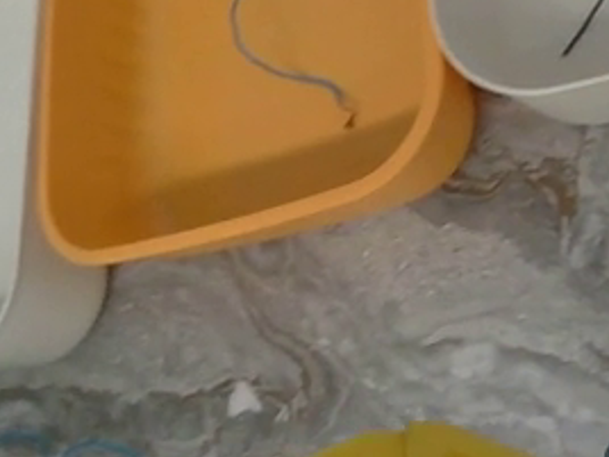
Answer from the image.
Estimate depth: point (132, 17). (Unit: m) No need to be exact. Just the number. 0.56
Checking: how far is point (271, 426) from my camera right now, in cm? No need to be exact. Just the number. 47
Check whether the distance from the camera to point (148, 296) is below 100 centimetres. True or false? true
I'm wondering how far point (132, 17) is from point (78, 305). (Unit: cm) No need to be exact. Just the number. 18
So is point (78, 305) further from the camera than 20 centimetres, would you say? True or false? true
